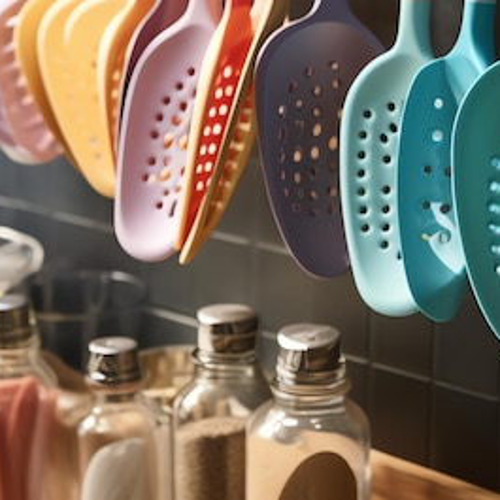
Wider than 0.08 meters? I mean the metal jar lid seen at (x=310, y=353). Yes or no? Answer: no
